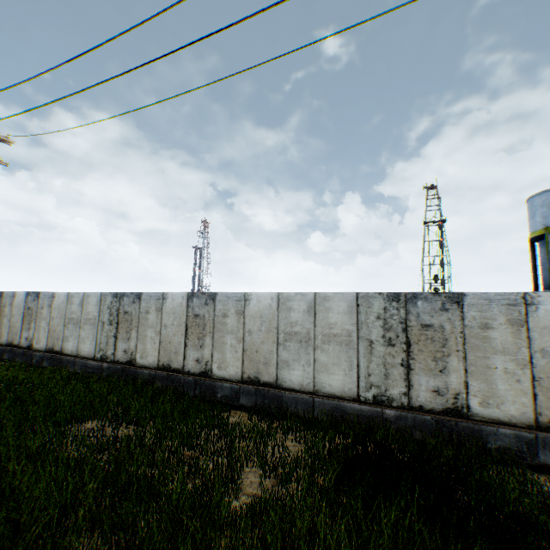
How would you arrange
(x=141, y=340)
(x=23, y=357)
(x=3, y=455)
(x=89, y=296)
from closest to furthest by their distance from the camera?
1. (x=3, y=455)
2. (x=141, y=340)
3. (x=89, y=296)
4. (x=23, y=357)

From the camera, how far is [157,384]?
32.8 feet

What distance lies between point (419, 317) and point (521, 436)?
122 inches

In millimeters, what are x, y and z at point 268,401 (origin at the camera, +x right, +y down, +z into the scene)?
(-197, 3871, 8398)

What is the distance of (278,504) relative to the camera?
163 inches

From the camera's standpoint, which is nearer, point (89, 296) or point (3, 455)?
point (3, 455)

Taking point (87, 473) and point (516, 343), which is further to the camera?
point (516, 343)

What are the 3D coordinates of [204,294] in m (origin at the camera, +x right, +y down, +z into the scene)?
(-2.56, 0.70, 9.95)

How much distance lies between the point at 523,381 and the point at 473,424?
1.46 m

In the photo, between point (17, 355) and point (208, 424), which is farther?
point (17, 355)

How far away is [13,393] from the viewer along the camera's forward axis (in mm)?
8719

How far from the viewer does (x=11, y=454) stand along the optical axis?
5324 millimetres

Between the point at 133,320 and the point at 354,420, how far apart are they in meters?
9.03

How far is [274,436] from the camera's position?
6152 mm

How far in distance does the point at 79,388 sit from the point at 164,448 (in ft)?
21.5

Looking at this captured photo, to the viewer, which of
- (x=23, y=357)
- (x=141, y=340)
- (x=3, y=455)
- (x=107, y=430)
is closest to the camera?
(x=3, y=455)

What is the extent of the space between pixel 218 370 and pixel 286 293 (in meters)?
3.56

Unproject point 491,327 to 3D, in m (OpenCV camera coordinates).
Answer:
(5.06, 1.24, 6.43)

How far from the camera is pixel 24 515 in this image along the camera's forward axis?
373 centimetres

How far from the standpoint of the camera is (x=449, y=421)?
651 cm

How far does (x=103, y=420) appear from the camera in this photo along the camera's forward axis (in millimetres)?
7359

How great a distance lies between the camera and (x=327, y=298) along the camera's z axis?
318 inches

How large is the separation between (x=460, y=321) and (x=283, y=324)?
15.3 feet
